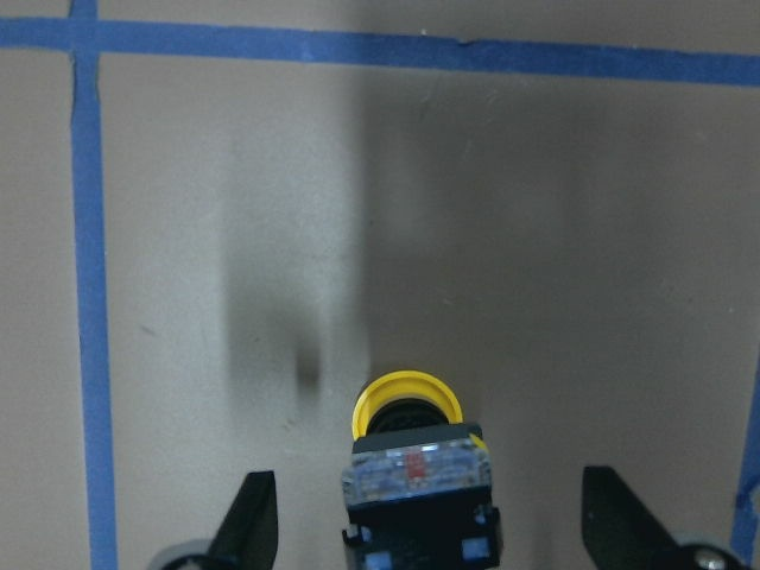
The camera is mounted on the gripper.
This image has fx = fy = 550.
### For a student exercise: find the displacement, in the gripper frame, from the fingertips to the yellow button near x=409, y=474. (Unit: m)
0.006 m left, 0.015 m up and 0.026 m back.

